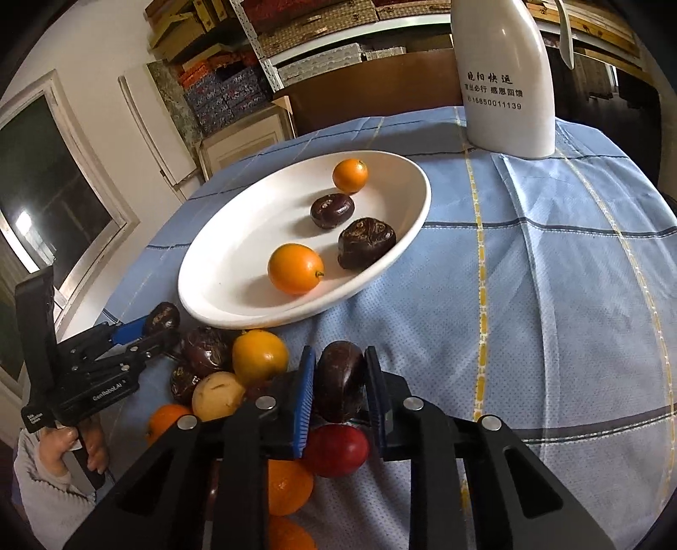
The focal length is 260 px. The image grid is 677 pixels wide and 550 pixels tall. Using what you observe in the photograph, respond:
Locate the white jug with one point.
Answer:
(503,80)

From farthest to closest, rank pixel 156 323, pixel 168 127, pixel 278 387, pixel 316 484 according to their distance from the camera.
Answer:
pixel 168 127, pixel 156 323, pixel 316 484, pixel 278 387

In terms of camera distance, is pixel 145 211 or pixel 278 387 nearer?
pixel 278 387

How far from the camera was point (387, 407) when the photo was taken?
7.6 centimetres

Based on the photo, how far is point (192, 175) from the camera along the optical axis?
4.149ft

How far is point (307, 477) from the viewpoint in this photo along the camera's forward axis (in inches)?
3.90

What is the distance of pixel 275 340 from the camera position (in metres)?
0.15

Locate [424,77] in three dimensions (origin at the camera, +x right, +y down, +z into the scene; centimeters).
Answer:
(32.8, -82.7, 73.6)

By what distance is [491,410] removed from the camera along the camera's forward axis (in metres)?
0.11

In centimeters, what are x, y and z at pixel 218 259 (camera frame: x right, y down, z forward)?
(-13.5, -3.2, 26.5)

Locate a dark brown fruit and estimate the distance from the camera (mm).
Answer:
(340, 380), 107 mm

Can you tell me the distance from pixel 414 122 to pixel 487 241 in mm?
359

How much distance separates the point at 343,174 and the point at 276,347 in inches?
7.36

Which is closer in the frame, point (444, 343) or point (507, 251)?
point (444, 343)

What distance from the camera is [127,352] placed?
0.15 m

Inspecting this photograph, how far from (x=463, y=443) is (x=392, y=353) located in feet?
0.28

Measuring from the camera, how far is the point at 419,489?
0.04 metres

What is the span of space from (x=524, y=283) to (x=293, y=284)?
16.1 cm

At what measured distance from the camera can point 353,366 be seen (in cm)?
11.2
